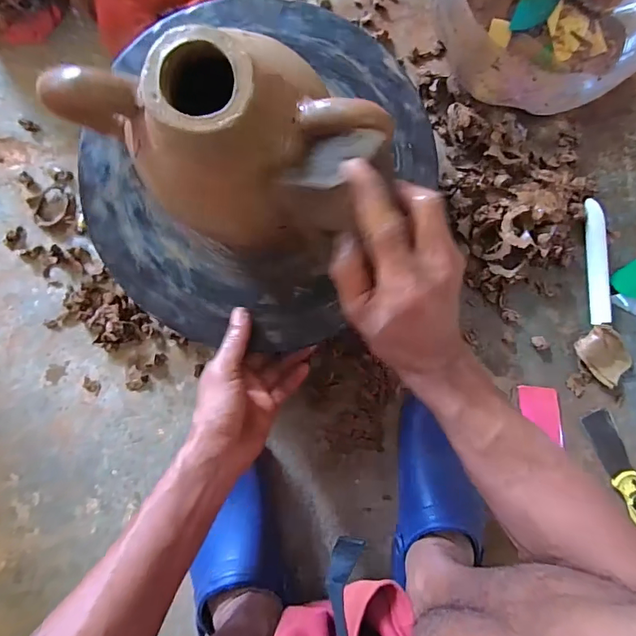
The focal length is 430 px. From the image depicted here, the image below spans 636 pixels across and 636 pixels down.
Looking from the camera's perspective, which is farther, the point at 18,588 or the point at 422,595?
the point at 18,588

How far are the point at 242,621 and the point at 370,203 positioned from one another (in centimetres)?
40.1

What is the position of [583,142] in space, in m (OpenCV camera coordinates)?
(0.334, -0.221, 0.482)

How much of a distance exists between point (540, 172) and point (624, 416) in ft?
1.049

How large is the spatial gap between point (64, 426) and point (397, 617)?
42.3 centimetres

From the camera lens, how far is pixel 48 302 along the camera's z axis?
535mm

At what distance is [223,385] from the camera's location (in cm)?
39.7

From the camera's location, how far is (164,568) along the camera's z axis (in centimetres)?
35.9

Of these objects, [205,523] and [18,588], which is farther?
[18,588]

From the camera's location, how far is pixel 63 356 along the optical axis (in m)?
0.539

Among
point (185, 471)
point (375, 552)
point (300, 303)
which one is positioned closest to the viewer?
point (185, 471)

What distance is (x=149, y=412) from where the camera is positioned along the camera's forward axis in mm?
539

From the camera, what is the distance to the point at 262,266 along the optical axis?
423mm

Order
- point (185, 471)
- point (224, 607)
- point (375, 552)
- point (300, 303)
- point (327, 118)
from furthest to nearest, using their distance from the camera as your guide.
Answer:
point (375, 552) > point (224, 607) > point (300, 303) > point (185, 471) > point (327, 118)

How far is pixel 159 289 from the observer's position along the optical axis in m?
0.435

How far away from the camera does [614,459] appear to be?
0.512m

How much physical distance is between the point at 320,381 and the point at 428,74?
38.7cm

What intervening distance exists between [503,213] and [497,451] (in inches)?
10.85

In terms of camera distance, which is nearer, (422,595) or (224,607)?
(422,595)

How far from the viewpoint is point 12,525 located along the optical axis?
1.831ft

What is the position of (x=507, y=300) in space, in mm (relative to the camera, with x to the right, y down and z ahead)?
(235, -24, 500)

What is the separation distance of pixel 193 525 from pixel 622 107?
648 mm

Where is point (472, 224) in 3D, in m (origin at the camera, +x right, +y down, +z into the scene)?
(0.187, -0.114, 0.484)
